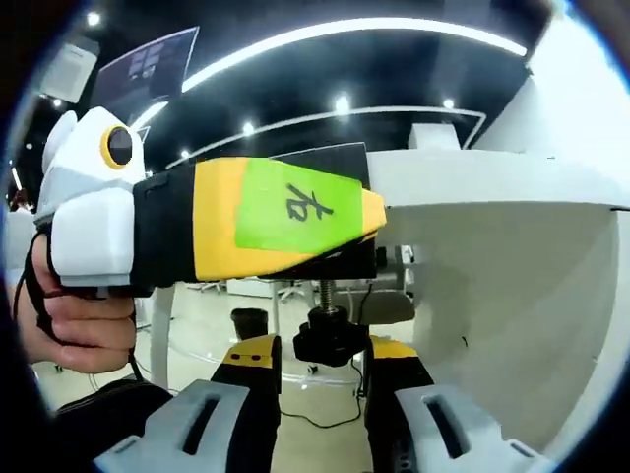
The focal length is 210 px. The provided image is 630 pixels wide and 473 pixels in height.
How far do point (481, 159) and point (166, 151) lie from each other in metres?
4.88

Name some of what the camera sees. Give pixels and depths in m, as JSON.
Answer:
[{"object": "threaded screw", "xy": [325, 296], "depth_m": 0.100}, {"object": "black knob", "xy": [330, 340], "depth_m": 0.091}]

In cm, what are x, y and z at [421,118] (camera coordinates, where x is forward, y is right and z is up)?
(287.6, 166.8, 202.9)

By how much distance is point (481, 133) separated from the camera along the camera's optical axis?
103.35 inches

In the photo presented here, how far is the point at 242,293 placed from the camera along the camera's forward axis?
9.808 ft

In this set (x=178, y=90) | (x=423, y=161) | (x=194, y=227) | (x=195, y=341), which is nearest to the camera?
(x=194, y=227)

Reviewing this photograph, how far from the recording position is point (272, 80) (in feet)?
7.17

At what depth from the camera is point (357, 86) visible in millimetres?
2372

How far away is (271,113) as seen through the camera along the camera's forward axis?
9.332 ft

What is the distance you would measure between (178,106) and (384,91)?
3186 millimetres

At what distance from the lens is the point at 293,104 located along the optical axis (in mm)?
2715

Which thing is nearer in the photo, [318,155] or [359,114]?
[318,155]

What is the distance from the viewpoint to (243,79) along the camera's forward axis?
6.775 feet

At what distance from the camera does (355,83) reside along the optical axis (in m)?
2.32

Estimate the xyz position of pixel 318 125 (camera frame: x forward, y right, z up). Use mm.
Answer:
(3187, -104, 1893)

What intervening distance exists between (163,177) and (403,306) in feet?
3.26

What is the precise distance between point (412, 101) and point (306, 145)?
6.915ft

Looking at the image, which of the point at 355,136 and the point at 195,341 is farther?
the point at 355,136
